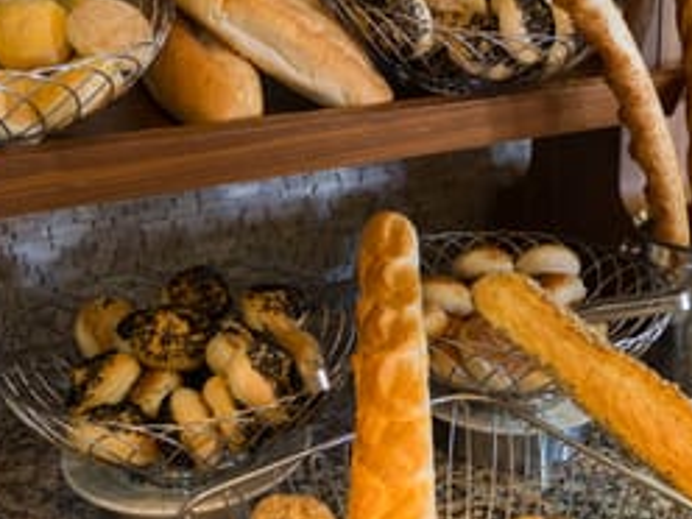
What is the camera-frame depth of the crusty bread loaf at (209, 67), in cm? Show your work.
Opposite edges: (161, 47), (263, 115)
Physical size across the view ~ 10.3 cm
Size in the image = sqrt((263 - 161)**2 + (115 - 47)**2) = 123 px
Focal length ~ 1060 px
Depth = focal length * physical size / size in the image = 1060 * 10.3 / 123 = 88.8 cm
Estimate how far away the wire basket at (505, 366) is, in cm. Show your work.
Opposite edges: (438, 309), (683, 307)
Physical size across the view ~ 23.0 cm
Size in the image = sqrt((683 - 438)**2 + (309 - 307)**2) = 245 px
Depth = focal length * physical size / size in the image = 1060 * 23.0 / 245 = 99.5 cm
